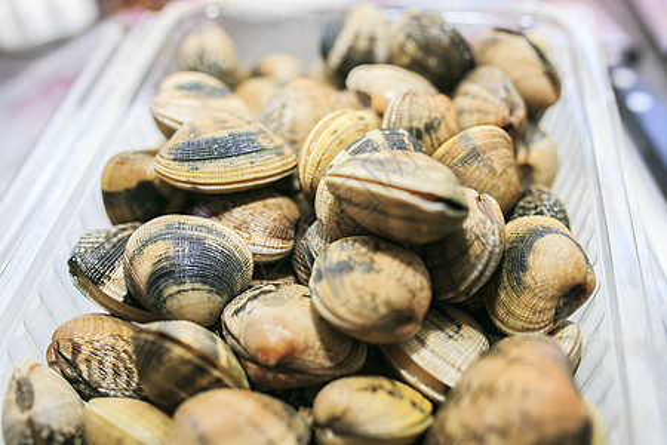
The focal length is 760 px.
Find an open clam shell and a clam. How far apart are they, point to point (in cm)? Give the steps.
Open clam shell: at (224, 155), depth ≈ 23.2 cm
Clam: at (286, 337), depth ≈ 19.8 cm
Gap across the image ≈ 5.5 cm
Depth gap = 23.2 - 19.8 = 3.4 cm
Total distance = sqrt(gap across the image^2 + depth gap^2) = sqrt(5.5^2 + 3.4^2) = 6.5 cm
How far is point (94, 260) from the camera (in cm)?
22.9
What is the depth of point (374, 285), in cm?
19.4
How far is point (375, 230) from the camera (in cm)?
20.4
